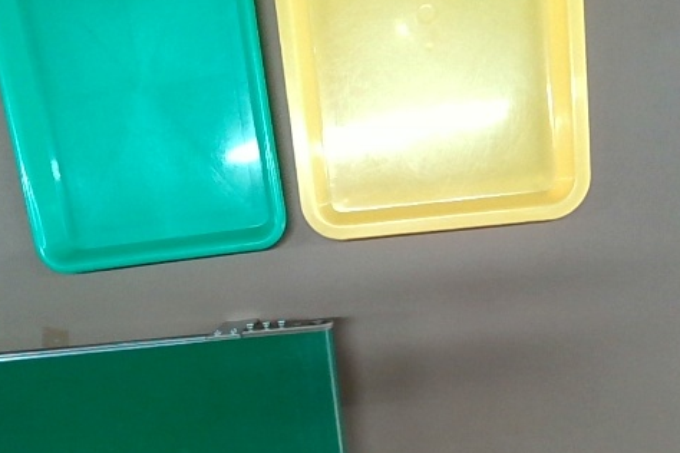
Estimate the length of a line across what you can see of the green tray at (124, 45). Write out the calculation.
Actual size: about 25.0 cm
Edges: (6, 112), (263, 75)
Size in pixels = sqrt((263 - 6)^2 + (112 - 75)^2) = 260 px
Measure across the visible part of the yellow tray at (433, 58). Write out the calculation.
Actual size: about 26.6 cm
Edges: (287, 92), (586, 78)
Size in pixels = sqrt((586 - 287)^2 + (92 - 78)^2) = 299 px
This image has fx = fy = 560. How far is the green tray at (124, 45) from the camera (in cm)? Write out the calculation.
Depth = focal length * actual size / size in pixels = 560 * 25.0 / 260 = 53.8 cm
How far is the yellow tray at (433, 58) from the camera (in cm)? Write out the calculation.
Depth = focal length * actual size / size in pixels = 560 * 26.6 / 299 = 49.8 cm
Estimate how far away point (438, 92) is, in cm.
51.7
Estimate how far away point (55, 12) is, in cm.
52.6
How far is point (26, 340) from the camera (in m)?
0.59
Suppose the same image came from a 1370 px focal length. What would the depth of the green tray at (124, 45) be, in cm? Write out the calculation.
Depth = focal length * actual size / size in pixels = 1370 * 25.0 / 260 = 131.7 cm
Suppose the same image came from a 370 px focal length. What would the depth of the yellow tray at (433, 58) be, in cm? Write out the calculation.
Depth = focal length * actual size / size in pixels = 370 * 26.6 / 299 = 32.9 cm
